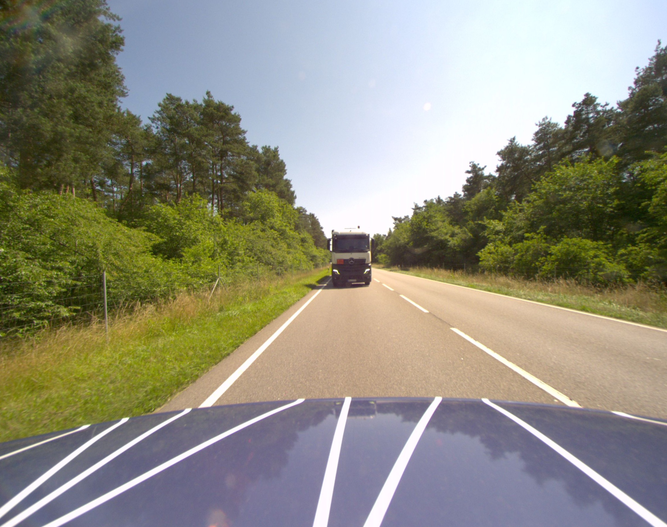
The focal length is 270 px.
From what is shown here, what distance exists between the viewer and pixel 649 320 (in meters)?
6.16

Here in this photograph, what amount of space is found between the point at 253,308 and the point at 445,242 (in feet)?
104

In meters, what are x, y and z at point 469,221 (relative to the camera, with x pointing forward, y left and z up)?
(40.66, -21.41, 6.61)

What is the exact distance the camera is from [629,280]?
14146 millimetres

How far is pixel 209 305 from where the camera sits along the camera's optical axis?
818 centimetres

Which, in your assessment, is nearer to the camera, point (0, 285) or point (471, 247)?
point (0, 285)

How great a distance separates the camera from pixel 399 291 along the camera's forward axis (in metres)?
13.8

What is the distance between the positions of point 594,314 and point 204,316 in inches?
431

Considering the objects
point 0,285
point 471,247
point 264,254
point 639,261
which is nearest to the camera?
point 0,285

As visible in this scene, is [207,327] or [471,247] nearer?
[207,327]

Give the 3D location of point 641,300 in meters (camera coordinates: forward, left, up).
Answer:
(7.65, -9.49, -1.14)

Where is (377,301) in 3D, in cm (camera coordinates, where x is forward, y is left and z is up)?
(1100, -185, -157)

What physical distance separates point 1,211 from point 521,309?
55.4ft

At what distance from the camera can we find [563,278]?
15077 mm

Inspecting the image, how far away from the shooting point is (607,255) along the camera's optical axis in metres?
15.4

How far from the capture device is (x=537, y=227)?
20.0 meters

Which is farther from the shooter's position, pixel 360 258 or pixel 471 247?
pixel 471 247

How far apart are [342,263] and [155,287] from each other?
364 inches

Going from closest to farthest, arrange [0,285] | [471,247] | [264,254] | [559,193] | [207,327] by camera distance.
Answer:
1. [207,327]
2. [0,285]
3. [559,193]
4. [264,254]
5. [471,247]

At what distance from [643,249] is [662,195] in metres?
3.54

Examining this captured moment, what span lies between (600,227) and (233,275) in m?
29.0

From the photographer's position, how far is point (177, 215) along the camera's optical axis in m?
21.3

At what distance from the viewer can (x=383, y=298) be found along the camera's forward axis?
11585 millimetres
